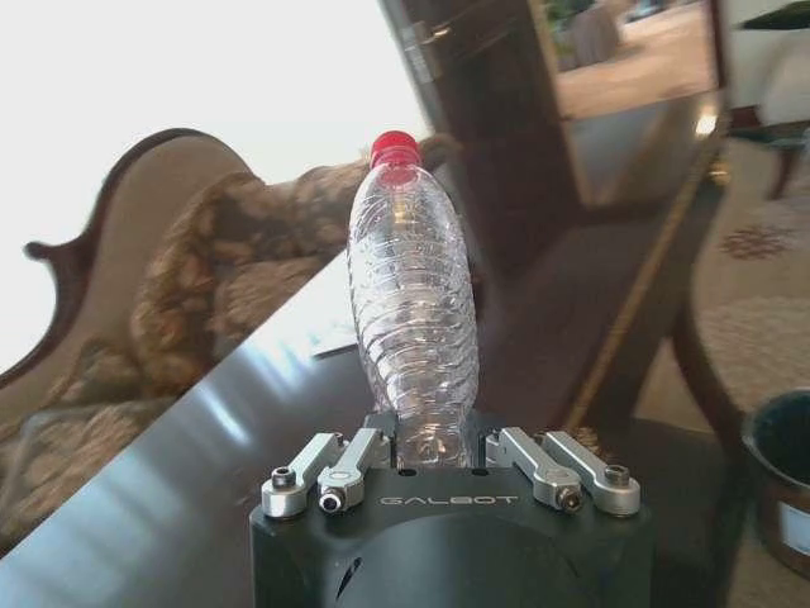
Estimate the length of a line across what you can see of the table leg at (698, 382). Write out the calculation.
Physical span ≈ 5.4 cm
Edge pixels: (689, 387), (717, 375)
Span in pixels = sqrt((717 - 689)^2 + (387 - 375)^2) = 30 px
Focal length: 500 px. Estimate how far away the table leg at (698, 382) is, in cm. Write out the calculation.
Distance from the camera = focal length * physical span / span in pixels = 500 * 5.4 / 30 = 90.0 cm
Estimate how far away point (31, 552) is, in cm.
47.5
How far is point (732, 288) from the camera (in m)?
1.51
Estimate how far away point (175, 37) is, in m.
1.86
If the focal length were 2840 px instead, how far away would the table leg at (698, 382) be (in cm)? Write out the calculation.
Distance from the camera = focal length * physical span / span in pixels = 2840 * 5.4 / 30 = 511.2 cm
